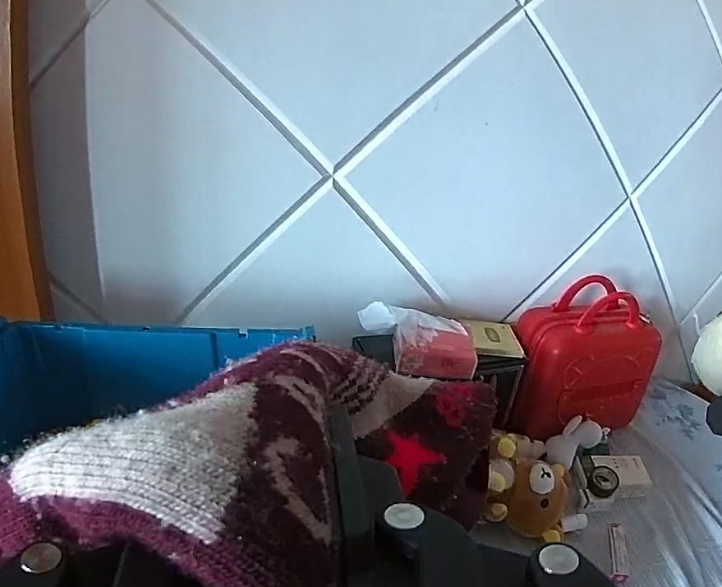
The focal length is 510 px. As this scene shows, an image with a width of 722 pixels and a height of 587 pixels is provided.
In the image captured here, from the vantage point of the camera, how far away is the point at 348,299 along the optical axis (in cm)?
82.4

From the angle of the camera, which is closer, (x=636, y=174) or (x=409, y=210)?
(x=409, y=210)

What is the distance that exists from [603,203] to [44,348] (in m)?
0.953

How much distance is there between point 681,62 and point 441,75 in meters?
0.558

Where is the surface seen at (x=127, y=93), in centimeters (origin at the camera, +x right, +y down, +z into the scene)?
(-31.5, -27.9, 60.3)

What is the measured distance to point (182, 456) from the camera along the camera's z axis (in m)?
0.073

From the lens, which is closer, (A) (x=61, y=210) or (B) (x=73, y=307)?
(A) (x=61, y=210)

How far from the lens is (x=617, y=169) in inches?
33.63

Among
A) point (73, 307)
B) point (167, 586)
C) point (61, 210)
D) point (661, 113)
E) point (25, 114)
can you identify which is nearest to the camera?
point (167, 586)

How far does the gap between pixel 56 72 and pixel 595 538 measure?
1059mm

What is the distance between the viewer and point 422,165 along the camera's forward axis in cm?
75.9

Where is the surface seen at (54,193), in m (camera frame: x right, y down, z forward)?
(-0.443, -0.148, 0.628)

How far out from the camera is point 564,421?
0.830 m

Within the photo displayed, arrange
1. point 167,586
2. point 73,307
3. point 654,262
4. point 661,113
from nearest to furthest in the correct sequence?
point 167,586, point 73,307, point 661,113, point 654,262

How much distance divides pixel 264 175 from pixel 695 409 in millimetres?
1091

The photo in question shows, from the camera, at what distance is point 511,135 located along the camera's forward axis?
0.773 meters

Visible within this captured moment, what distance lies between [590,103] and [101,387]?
35.07 inches

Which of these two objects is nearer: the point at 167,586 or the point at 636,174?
the point at 167,586

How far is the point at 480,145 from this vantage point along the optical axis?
0.768 metres

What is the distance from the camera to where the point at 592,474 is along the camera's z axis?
752 millimetres

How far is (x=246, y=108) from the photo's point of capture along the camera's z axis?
0.658 meters

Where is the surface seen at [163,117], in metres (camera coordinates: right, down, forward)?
(-0.268, -0.247, 0.632)

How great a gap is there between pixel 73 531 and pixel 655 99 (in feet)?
3.471
